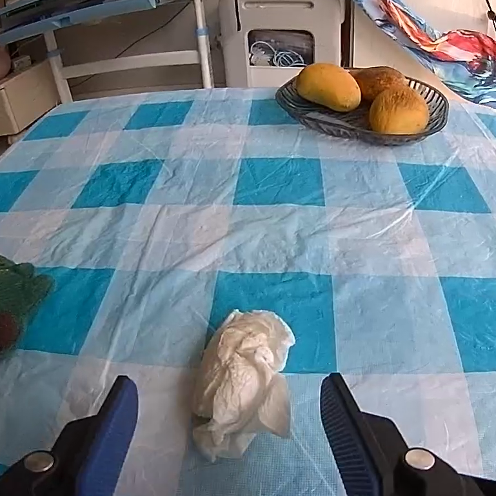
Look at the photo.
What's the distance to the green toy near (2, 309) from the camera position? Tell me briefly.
Seen from the camera, the green toy near (2, 309) lies at a depth of 158 millimeters.

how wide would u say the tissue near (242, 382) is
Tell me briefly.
To fit around the tissue near (242, 382), the fingers should spread 33 millimeters.

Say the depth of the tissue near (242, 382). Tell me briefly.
The tissue near (242, 382) sits 129 millimeters from the camera.

